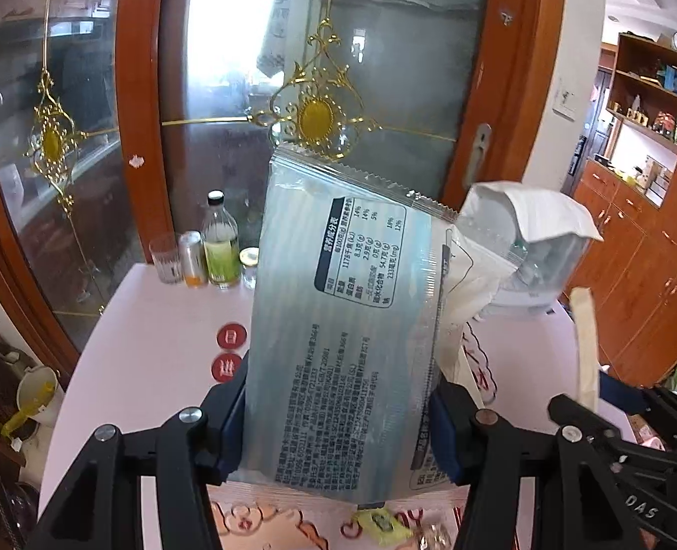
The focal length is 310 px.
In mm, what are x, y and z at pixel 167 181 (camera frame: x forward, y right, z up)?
(549, -356, 197)

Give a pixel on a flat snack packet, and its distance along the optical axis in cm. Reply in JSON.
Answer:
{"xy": [336, 340], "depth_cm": 8.6}

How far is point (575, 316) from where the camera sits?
0.473 ft

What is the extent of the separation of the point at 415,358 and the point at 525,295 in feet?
1.95

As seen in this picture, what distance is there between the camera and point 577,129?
525mm

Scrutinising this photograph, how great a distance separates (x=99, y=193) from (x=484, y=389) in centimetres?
94.1

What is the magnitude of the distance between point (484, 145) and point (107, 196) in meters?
0.88

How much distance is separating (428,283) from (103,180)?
2.510 ft

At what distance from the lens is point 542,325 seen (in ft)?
2.11

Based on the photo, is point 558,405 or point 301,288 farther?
point 558,405

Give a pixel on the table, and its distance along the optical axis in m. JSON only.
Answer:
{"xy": [147, 340], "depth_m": 0.480}

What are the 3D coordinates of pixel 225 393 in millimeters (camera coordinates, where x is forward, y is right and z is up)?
(83, -34, -35)

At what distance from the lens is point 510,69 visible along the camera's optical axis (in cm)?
45.7

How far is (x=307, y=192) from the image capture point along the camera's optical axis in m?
0.09

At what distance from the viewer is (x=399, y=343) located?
8.9 centimetres

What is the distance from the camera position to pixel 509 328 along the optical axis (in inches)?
24.49

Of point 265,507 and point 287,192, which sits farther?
point 265,507

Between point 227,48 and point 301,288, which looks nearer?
point 301,288

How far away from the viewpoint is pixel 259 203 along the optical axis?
24.37 inches
